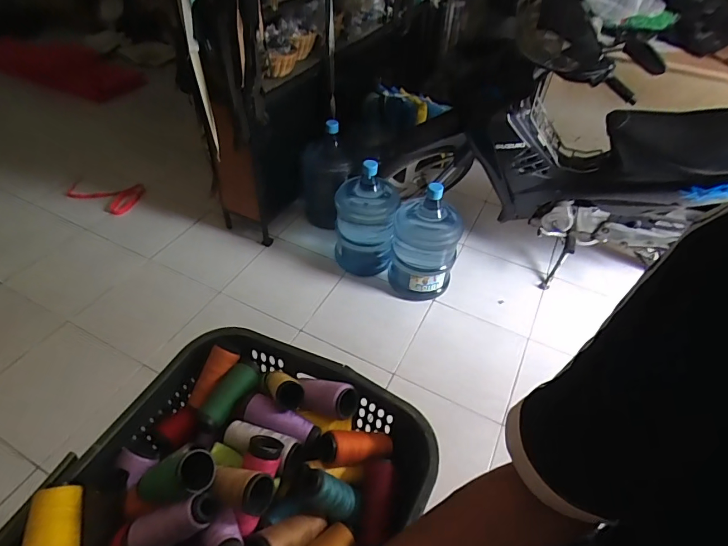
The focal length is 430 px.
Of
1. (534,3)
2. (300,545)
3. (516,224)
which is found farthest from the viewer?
(516,224)

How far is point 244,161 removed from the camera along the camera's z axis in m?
1.614

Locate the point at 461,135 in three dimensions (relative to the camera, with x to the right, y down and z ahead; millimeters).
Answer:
(365, -514, 1599)

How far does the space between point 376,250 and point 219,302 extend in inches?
25.24

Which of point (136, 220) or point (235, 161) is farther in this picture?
point (136, 220)

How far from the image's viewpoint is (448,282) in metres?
1.753

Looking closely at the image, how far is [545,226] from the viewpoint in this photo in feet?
5.803

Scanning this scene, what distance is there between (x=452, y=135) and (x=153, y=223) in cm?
132.6

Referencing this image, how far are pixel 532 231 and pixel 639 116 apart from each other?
573 millimetres

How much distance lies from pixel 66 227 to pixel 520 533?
2099mm

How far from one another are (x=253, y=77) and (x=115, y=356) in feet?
3.453

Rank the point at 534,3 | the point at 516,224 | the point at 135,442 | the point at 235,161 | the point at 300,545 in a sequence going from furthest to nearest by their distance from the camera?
1. the point at 516,224
2. the point at 235,161
3. the point at 534,3
4. the point at 135,442
5. the point at 300,545

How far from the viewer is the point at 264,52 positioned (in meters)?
1.368

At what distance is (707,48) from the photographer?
1.811 m

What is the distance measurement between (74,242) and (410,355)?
4.882 feet

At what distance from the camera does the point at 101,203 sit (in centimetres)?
191.0

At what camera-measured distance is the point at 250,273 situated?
5.807 ft

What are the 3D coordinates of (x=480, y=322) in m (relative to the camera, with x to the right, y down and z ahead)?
(0.462, 0.198, 1.693)

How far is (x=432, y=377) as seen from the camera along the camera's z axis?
4.944ft

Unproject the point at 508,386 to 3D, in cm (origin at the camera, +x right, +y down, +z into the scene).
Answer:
(49.9, 39.1, 146.9)

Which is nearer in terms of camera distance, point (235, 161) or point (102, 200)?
point (235, 161)

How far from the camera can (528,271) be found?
1.896 m

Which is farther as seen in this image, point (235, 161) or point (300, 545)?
point (235, 161)
